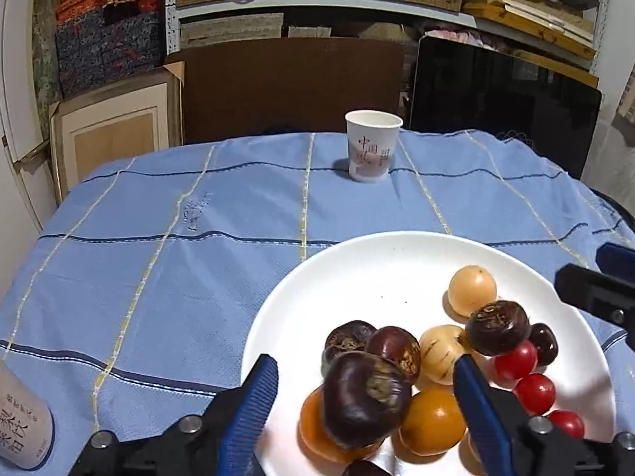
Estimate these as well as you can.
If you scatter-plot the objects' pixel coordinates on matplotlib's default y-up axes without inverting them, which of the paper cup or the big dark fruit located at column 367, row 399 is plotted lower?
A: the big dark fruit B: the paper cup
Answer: B
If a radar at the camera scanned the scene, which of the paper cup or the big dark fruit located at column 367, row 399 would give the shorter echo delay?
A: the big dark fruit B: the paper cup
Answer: A
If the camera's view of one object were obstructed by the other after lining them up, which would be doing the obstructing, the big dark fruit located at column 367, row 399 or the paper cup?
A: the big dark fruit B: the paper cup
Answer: A
